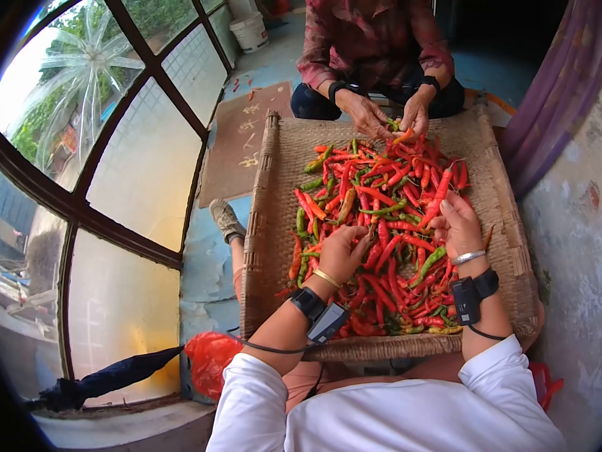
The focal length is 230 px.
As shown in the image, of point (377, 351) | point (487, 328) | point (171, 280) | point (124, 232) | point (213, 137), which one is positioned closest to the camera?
point (487, 328)

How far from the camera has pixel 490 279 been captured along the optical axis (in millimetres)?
246

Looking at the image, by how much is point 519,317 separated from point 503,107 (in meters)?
0.85

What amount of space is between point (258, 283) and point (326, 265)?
14.7 centimetres

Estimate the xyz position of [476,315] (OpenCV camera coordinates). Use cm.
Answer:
(24.1, 13.0, 23.8)

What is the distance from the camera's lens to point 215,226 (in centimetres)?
102.6

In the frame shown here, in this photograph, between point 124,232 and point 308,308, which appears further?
point 124,232

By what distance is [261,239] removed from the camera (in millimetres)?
474

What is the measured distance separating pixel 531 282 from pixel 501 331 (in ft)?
0.51

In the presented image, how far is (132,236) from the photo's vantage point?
71.7cm

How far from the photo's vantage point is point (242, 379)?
262mm

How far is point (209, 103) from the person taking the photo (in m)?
1.39

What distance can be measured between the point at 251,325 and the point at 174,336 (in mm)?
711

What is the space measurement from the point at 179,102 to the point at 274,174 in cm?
95.2

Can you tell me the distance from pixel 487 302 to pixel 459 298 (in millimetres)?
60

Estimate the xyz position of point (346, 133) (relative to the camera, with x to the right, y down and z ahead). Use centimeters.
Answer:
(12.3, -25.7, 59.7)

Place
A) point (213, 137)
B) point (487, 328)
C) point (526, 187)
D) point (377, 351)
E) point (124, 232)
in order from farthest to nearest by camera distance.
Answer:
point (213, 137)
point (124, 232)
point (526, 187)
point (377, 351)
point (487, 328)

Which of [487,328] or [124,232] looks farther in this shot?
[124,232]

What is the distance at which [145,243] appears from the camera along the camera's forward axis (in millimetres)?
787

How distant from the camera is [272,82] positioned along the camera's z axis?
138.8cm

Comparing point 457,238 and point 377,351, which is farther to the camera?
point 377,351

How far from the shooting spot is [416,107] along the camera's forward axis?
394 mm

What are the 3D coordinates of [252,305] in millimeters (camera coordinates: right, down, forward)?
(-92, 146, 406)
